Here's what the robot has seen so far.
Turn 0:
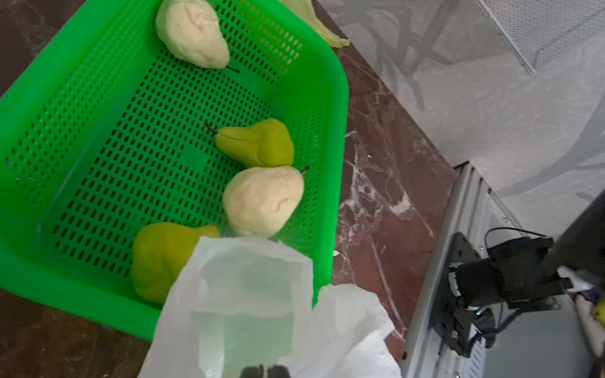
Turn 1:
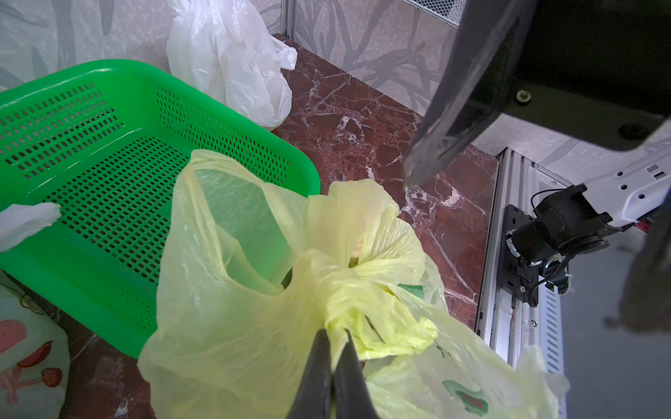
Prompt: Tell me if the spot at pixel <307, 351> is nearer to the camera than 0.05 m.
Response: No.

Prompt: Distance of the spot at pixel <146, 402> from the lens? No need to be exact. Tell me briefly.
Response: Somewhere near 0.24 m.

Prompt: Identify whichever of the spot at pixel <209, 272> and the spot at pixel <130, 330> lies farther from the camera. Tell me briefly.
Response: The spot at pixel <130, 330>, by depth.

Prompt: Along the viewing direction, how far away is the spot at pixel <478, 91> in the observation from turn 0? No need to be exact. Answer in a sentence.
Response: The spot at pixel <478, 91> in the observation from turn 0 sits about 0.71 m away.

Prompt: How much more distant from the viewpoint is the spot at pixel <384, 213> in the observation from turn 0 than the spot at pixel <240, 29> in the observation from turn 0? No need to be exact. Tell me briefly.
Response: by 0.11 m

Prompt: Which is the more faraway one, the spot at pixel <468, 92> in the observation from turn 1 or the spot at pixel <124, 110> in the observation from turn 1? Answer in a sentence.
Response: The spot at pixel <124, 110> in the observation from turn 1 sits farther back.

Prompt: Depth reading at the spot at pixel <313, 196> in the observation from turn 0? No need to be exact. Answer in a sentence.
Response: It's about 0.35 m away.

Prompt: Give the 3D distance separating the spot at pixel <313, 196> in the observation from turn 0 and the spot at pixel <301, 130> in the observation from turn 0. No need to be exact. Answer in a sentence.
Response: I get 0.12 m.

